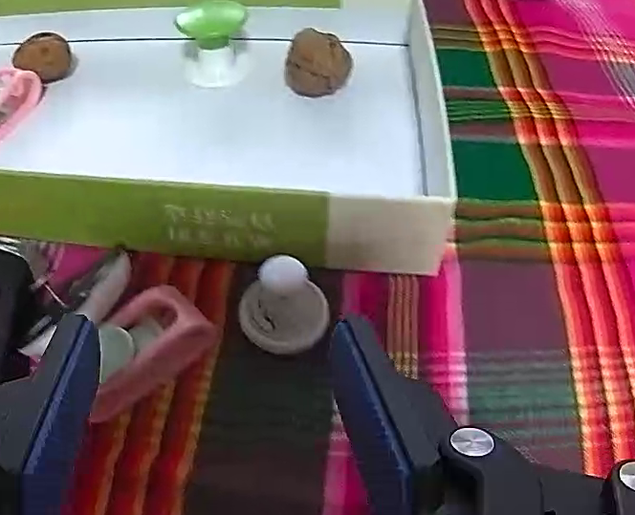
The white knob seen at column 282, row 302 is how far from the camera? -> Depth: 16.3 cm.
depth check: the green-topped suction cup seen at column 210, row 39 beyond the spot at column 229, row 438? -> Yes.
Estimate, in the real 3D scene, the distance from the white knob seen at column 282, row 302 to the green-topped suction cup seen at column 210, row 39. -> Best guess: 14.5 cm.
